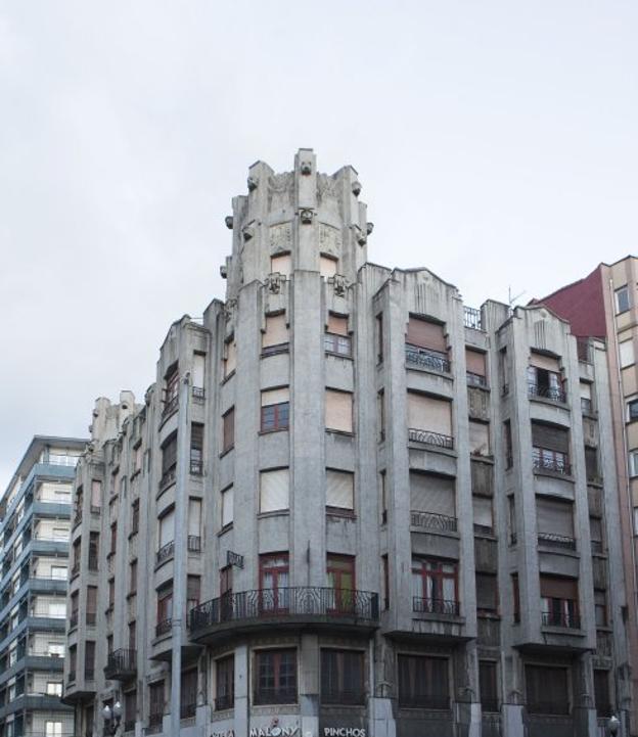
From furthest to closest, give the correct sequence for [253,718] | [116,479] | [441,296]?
[116,479], [441,296], [253,718]

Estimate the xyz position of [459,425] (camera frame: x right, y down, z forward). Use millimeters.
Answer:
(5758, 2345, 47406)

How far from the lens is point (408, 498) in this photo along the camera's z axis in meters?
44.7

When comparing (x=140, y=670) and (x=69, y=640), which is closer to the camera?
(x=140, y=670)

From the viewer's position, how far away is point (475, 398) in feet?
163

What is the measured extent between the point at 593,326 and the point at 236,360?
61.6 ft

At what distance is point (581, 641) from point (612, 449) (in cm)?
975

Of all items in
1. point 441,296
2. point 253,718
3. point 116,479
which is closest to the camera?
point 253,718

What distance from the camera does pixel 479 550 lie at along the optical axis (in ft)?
154

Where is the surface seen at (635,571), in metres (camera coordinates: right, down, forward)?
(13.82, 8.89, 50.56)

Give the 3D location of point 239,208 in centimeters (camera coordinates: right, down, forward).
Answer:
(-361, -731, 5272)

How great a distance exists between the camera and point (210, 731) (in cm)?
4397

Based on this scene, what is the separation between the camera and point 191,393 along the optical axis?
5012 cm

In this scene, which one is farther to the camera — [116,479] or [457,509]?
[116,479]

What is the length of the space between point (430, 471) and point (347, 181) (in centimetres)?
1410

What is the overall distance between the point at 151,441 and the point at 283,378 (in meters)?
12.3

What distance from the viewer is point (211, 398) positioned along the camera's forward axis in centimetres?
4969

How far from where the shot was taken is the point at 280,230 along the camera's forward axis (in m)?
50.0

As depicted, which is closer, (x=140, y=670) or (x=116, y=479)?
(x=140, y=670)

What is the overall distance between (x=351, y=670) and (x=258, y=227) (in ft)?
63.0

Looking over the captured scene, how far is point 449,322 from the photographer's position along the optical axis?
1928 inches

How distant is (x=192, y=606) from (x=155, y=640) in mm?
3488

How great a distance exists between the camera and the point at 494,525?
4794 centimetres
